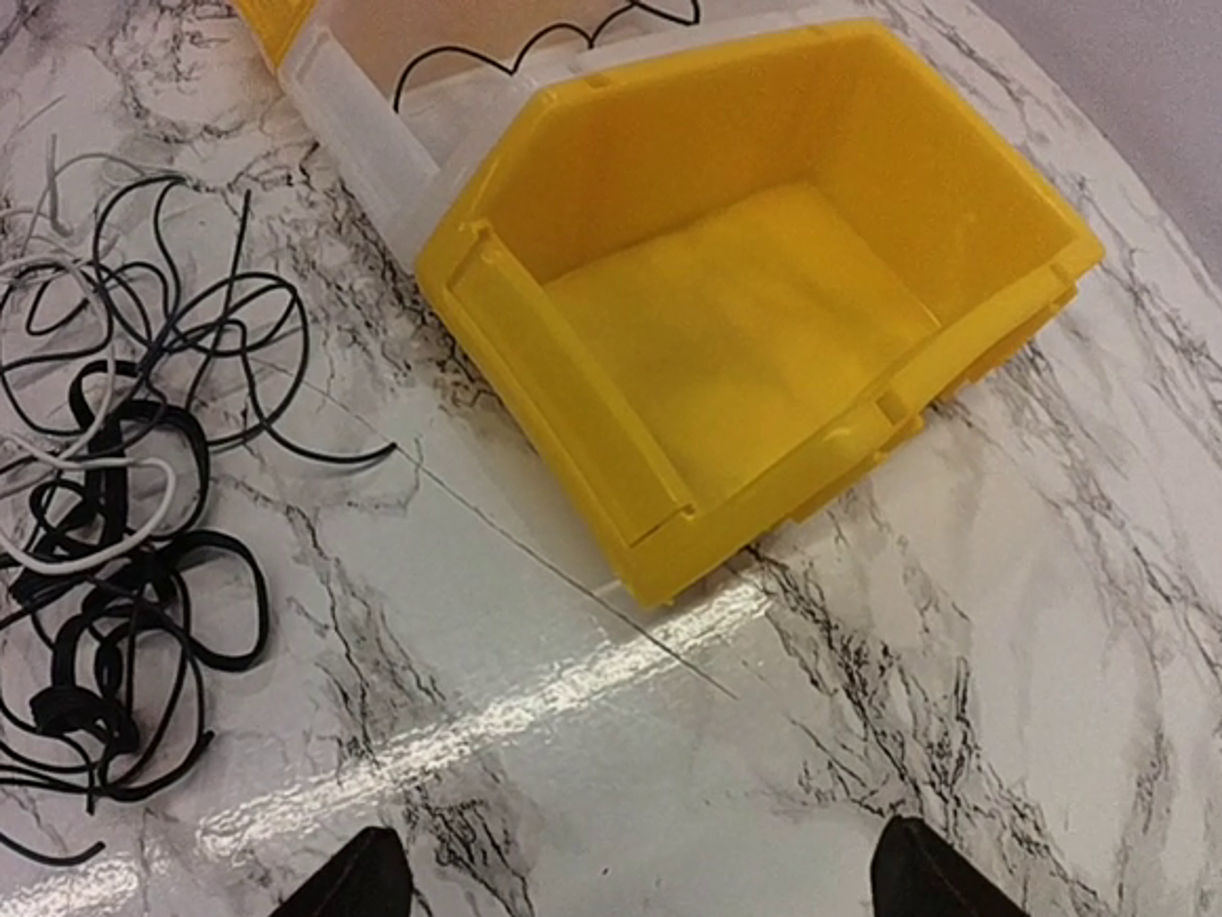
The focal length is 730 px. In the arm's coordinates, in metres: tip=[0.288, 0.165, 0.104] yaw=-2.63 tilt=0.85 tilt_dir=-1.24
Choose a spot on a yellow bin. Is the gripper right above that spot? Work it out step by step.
Yellow bin: pixel (719, 264)
Spot straight below the gripper: (571, 826)
Offset right in the picture ≈ 0.048 m
Offset up in the picture ≈ 0.184 m
Picture right, in the arm's axes = (cos(yaw), sin(yaw)) = (cos(-2.63), sin(-2.63)) = (-0.872, -0.490)
Picture up, in the arm's axes = (-sin(yaw), cos(yaw)) = (0.490, -0.872)
Move = offset right × picture right + offset up × picture up = 0.048 × (-0.872, -0.490) + 0.184 × (0.490, -0.872) = (0.048, -0.184) m
New position = tip + move = (0.288, 0.165) + (0.048, -0.184) = (0.336, -0.019) m
Distance to move = √(0.048² + (-0.184)²) = 0.190 m
Lined up (within 0.02 m)? 0.190 ≥ 0.02, so no
